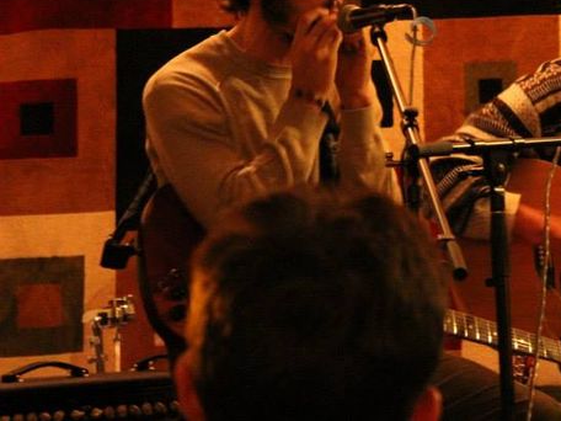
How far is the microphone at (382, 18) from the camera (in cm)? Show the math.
Opposite edges: (338, 20), (416, 11)
Physical size parallel to the image plane: about 15.2 cm
Size in the image = sqrt((416 - 338)^2 + (20 - 11)^2) = 79 px
Focal length: about 2520 px
Distance = focal length * physical size / size in the image = 2520 * 15.2 / 79 = 484.9 cm
